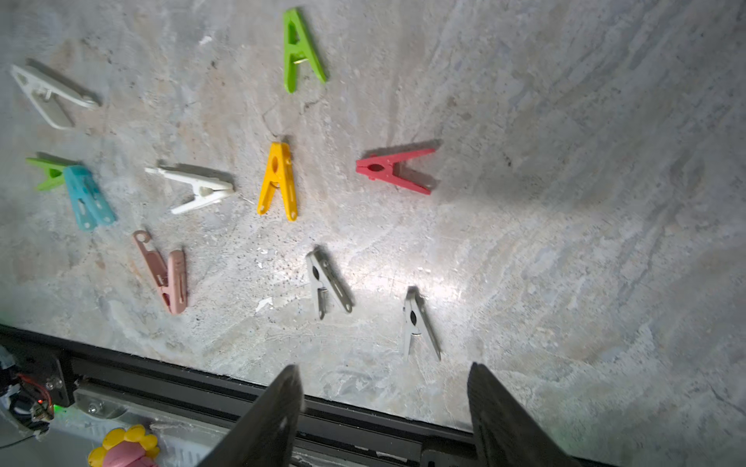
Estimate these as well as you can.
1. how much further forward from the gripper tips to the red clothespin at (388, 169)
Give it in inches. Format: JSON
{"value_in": 4.8}
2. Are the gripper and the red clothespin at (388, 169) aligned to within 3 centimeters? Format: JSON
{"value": false}
